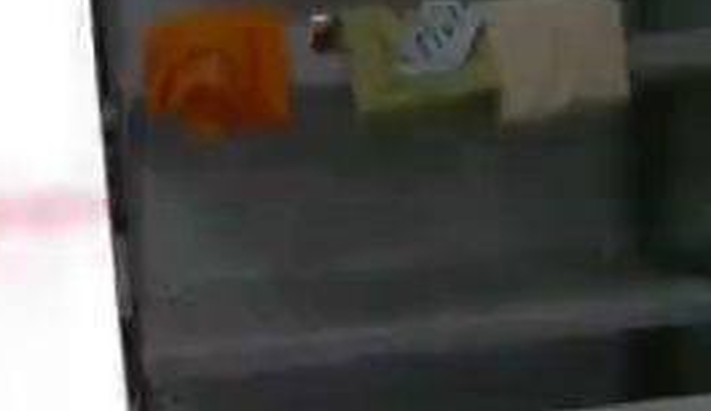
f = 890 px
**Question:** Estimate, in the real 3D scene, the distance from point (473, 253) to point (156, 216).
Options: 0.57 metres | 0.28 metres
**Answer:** 0.57 metres

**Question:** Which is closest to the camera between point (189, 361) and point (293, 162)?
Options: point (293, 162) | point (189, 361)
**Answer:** point (189, 361)

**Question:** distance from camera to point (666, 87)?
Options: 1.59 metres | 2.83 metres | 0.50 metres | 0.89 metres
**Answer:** 1.59 metres

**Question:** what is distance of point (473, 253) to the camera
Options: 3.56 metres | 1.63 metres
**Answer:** 1.63 metres

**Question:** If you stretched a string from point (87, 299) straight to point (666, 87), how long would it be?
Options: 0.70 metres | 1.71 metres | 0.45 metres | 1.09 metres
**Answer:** 1.09 metres

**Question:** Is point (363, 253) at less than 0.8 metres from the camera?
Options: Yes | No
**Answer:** No

